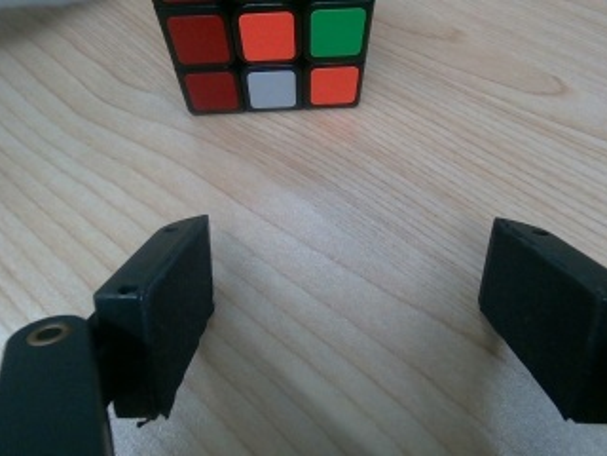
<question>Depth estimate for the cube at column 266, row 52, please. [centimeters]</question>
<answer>11.5 centimeters</answer>
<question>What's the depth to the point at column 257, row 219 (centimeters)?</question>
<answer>11.6 centimeters</answer>
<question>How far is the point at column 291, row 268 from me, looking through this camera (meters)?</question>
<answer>0.108 meters</answer>
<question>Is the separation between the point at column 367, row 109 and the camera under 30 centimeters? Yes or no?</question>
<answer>yes</answer>
